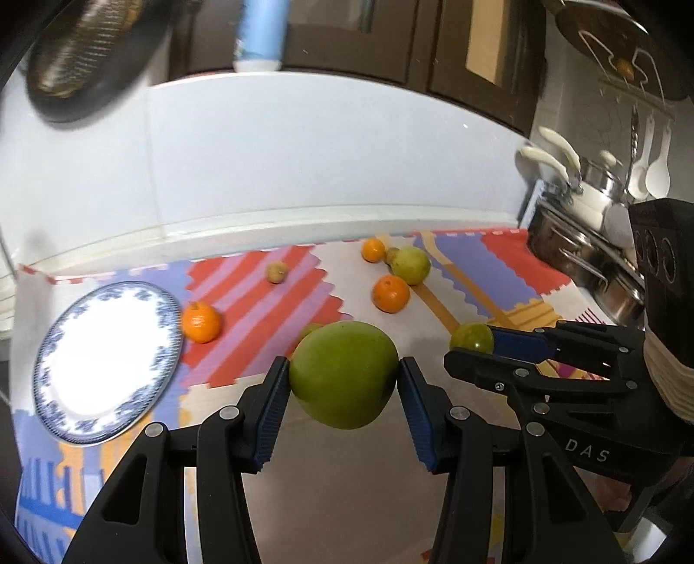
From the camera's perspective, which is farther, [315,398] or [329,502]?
[329,502]

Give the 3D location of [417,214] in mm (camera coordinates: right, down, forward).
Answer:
(124, -134, 423)

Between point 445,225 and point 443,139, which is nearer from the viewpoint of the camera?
point 443,139

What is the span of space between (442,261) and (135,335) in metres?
0.436

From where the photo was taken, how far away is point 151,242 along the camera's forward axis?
11.17 inches

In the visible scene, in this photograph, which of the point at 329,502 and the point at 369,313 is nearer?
the point at 329,502

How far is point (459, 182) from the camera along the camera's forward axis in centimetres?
41.7

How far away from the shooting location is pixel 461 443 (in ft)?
0.207

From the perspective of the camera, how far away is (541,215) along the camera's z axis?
45.7 cm

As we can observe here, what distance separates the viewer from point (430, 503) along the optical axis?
0.145 meters

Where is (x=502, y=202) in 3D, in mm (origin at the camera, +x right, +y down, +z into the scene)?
(349, -203, 489)

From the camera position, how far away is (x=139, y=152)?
213 mm

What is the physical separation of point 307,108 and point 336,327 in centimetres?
28.6

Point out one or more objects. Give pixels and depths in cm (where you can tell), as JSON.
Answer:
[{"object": "blue-rimmed white plate", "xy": [103, 355]}, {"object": "mandarin", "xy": [201, 322], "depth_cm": 21.9}, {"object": "large green apple", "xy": [343, 372], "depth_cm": 9.7}]

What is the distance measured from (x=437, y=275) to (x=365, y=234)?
125 millimetres

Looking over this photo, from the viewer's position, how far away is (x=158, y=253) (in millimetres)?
291

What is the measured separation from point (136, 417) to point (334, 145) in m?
0.368

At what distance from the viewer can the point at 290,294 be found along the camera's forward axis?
0.997 ft
